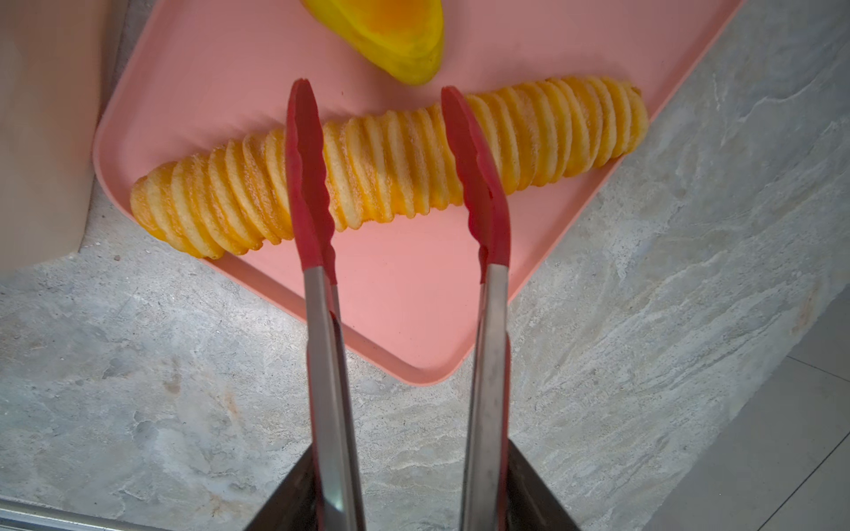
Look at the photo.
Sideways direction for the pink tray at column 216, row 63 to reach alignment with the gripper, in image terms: right.
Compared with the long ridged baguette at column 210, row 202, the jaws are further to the right in the image.
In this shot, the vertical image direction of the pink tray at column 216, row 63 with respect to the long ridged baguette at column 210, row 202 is up.
